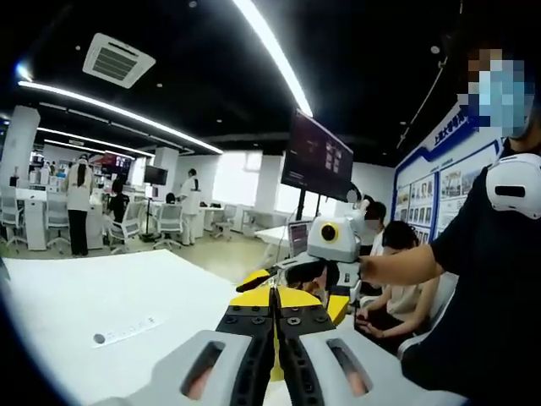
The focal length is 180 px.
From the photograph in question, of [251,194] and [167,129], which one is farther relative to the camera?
[251,194]

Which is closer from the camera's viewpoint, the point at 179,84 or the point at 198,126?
the point at 179,84

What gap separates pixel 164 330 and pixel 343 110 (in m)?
3.279

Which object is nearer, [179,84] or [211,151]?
[179,84]

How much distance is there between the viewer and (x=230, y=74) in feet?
6.921

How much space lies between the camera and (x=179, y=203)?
2994 mm

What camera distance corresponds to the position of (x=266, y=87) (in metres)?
2.422

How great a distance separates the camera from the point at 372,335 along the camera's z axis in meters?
0.583

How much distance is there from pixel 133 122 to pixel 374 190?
6.867 meters

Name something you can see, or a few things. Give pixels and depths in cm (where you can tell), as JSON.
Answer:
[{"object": "stand", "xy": [302, 201], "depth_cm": 99.0}, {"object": "small label", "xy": [128, 328]}]

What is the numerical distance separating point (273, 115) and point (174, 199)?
2.463 m

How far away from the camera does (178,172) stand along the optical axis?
624.7cm

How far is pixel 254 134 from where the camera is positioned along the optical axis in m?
4.331

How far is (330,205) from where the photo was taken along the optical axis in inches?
176.16

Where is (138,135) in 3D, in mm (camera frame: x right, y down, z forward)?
(-4575, -2271, 4437)

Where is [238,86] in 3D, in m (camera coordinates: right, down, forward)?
(-0.572, -1.894, 2.435)

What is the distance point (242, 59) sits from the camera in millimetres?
1762

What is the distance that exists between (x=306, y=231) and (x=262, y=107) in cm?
289.0
